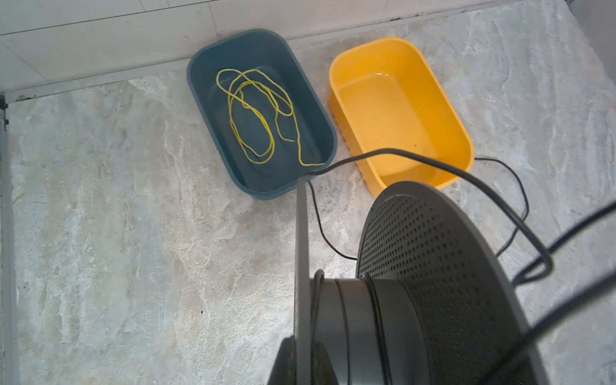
> Please determine whether the surface at [375, 239] is closer to the camera than the surface at [282, 207]. Write 1 for yes and 0 for no.
1
> Please determine whether the surface at [173, 69] is closer to the camera than the surface at [129, 276]. Write 1 for yes and 0 for no.
0
> Can you tell how far the surface at [90, 111] is from the camera?
16.0 in
> Estimate how far from the lens the surface at [394, 56] is.
17.6 in
> From where this photo was taken, how far away is the surface at [259, 94]?
17.2 in
> how far apart the surface at [394, 56] and the surface at [259, 94]
9.5 in
